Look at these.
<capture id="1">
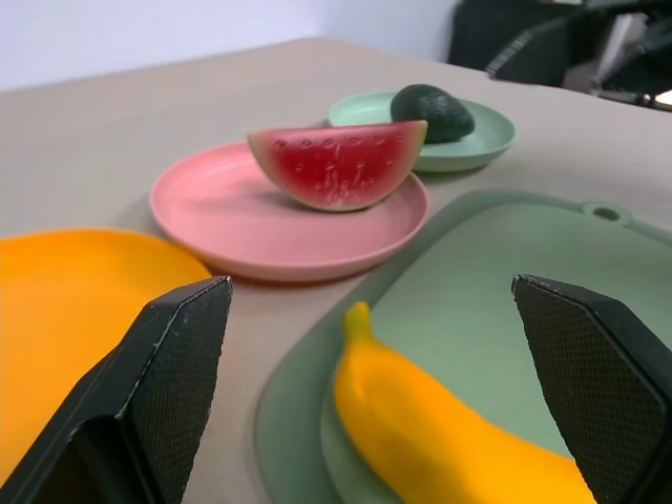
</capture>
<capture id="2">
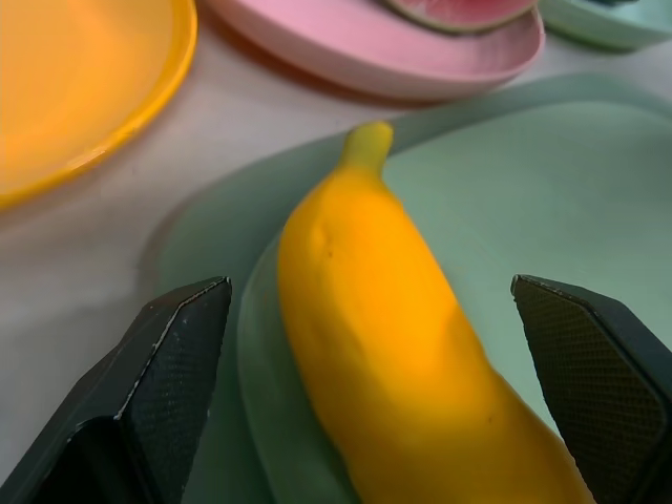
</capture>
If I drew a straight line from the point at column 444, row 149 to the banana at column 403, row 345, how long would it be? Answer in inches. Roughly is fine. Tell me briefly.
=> approx 5 in
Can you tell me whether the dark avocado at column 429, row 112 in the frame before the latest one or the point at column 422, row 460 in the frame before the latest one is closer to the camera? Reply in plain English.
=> Looks like the point at column 422, row 460 in the frame before the latest one.
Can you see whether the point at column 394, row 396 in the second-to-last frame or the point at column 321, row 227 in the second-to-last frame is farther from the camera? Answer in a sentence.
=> The point at column 321, row 227 in the second-to-last frame is farther.
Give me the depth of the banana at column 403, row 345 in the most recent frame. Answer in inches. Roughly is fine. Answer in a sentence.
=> I'd say 3 in.
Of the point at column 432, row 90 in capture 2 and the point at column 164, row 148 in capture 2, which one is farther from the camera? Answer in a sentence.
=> That would be the point at column 432, row 90 in capture 2.
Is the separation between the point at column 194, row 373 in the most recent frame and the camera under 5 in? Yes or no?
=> Yes
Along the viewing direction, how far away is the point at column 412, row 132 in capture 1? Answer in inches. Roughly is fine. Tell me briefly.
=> Somewhere near 11 in.
